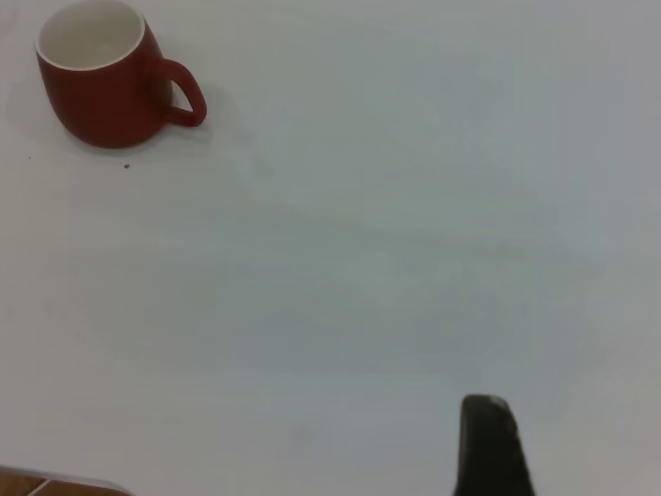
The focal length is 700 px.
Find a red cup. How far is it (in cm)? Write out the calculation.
Location: (103, 77)
Edges: (47, 92), (163, 55)
Span in the image = sqrt((163 - 47)**2 + (92 - 55)**2) = 122 px
Real span ~ 9.0 cm
Distance from the camera = focal length * real span / span in the image = 700 * 9.0 / 122 = 51.6 cm
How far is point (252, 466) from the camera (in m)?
0.456
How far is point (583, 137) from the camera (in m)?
0.600
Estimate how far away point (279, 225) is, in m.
0.551
